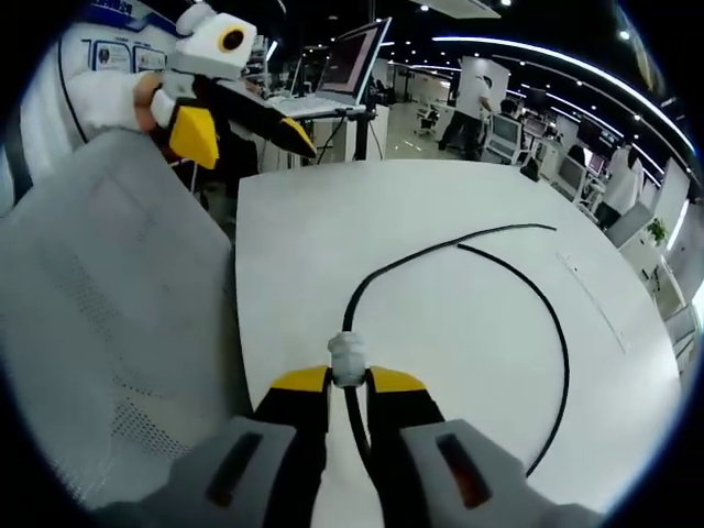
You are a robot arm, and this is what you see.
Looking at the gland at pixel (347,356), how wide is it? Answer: roughly 0.7 inches
